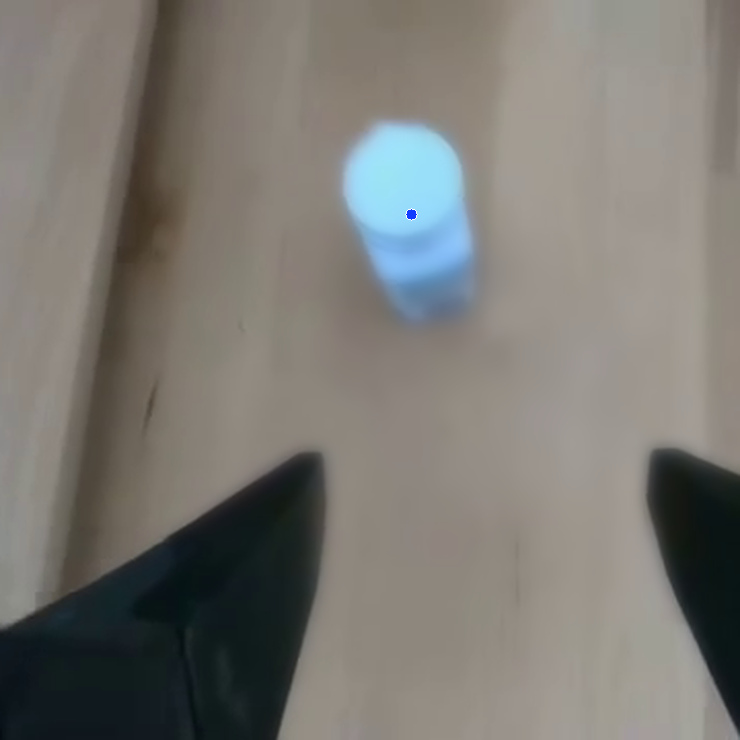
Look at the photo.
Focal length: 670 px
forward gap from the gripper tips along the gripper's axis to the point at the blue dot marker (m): 0.115
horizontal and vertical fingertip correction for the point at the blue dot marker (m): 0.016 to the left, 0.026 up
